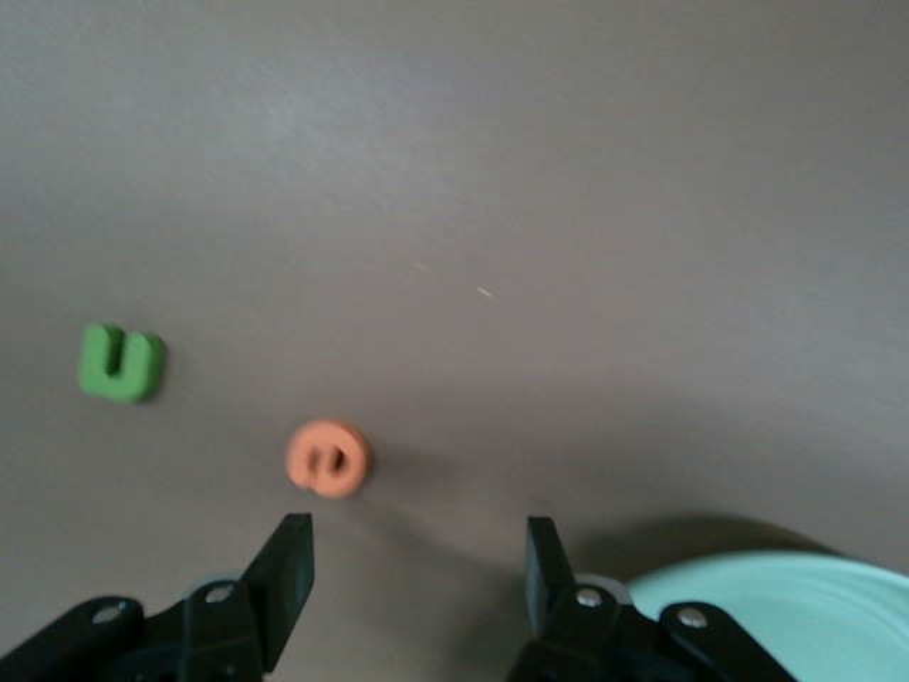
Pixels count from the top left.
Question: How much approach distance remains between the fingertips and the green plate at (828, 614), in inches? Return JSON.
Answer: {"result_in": 0.7}

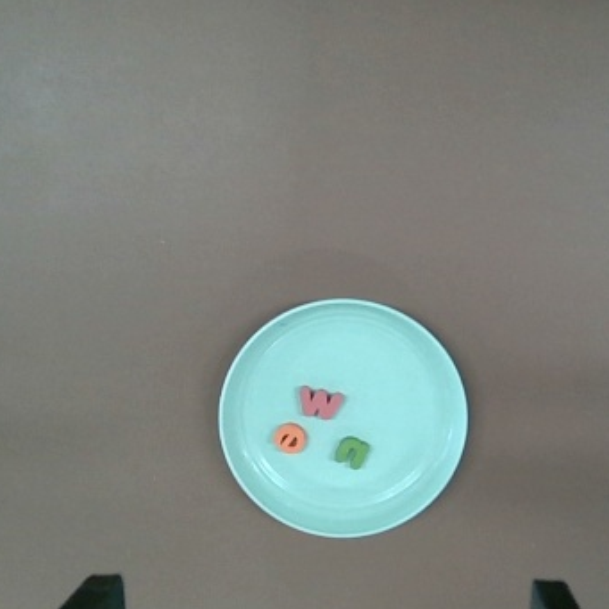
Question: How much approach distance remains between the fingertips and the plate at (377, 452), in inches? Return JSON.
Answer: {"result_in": 16.2}

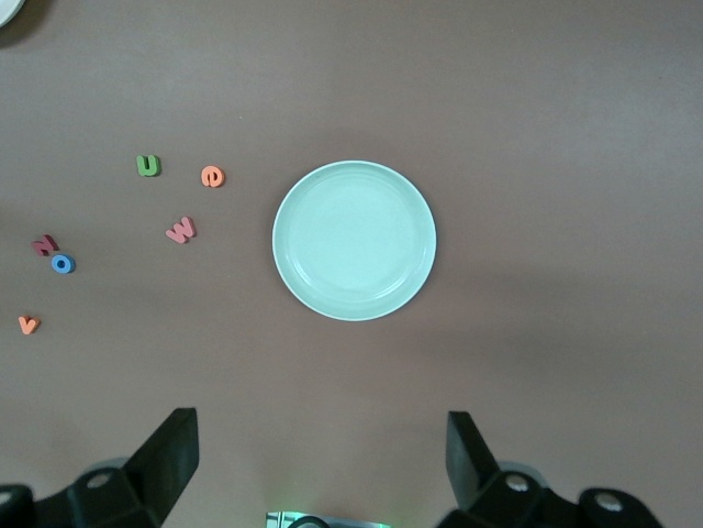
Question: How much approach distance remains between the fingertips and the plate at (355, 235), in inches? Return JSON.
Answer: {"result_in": 15.0}

